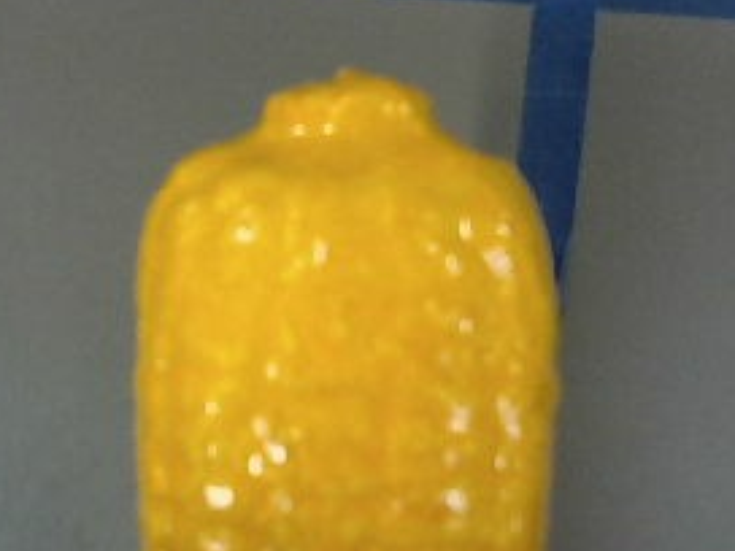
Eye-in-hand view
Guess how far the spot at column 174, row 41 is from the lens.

200 millimetres or so.

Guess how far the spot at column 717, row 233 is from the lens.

207 millimetres or so.

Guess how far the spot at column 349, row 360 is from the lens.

118 millimetres or so.

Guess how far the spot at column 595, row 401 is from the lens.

208 millimetres or so.

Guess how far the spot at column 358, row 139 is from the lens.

127 millimetres or so.

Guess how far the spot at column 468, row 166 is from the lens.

126 millimetres or so.

